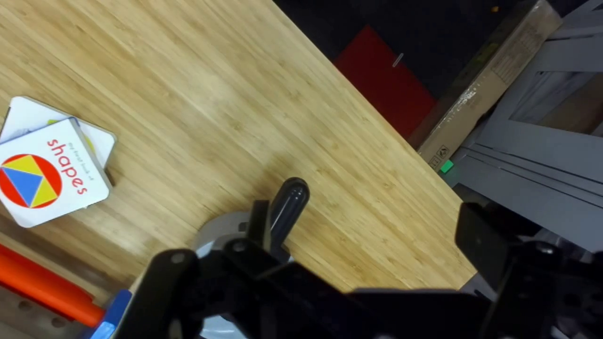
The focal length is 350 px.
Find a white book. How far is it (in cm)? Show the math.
Position in the image: (53, 178)
Edges: (32, 131), (63, 214)
Apparent size = sqrt((63 - 32)^2 + (214 - 131)^2) = 89 px
Actual size ≈ 9.1 cm
Distance = focal length * actual size / apparent size = 350 * 9.1 / 89 = 35.8 cm
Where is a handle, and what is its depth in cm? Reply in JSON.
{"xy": [292, 198], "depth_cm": 33.6}
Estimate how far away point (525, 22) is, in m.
1.304
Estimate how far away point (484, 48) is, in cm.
142.1
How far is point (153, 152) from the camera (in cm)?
39.6
